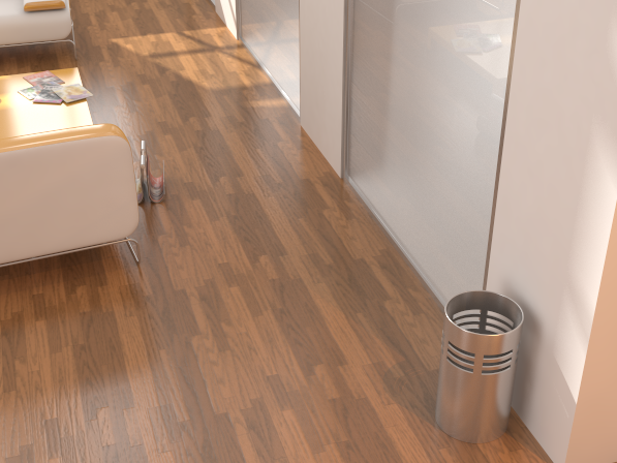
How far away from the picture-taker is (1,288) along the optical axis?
385 cm

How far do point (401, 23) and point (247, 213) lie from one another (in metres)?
1.23

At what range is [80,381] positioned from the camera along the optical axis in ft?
10.9

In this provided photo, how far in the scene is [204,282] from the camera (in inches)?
153

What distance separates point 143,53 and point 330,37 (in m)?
2.22

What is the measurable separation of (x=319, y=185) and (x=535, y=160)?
1944 mm

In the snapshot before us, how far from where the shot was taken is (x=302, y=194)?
15.0ft

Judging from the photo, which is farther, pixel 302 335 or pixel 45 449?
pixel 302 335

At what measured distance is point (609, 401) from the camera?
9.31 ft

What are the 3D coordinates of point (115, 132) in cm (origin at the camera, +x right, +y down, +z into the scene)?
(-77, -40, 365)

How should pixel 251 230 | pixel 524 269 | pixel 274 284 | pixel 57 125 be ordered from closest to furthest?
pixel 524 269 → pixel 274 284 → pixel 251 230 → pixel 57 125

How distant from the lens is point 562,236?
8.93 feet

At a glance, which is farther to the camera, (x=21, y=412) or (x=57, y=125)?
(x=57, y=125)

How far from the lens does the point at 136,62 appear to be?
6.18m

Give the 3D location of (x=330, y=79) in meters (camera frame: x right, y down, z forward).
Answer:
(0.11, -0.77, 4.62)

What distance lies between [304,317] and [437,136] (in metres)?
0.88

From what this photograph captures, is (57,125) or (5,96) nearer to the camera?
(57,125)

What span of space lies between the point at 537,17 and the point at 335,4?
6.03 ft

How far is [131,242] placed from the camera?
13.7ft

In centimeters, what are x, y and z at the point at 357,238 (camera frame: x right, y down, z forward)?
(22, 3, 420)

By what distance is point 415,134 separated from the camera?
372cm

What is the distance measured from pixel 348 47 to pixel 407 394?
70.4 inches

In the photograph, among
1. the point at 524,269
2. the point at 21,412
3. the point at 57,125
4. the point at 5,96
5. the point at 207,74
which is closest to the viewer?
the point at 524,269
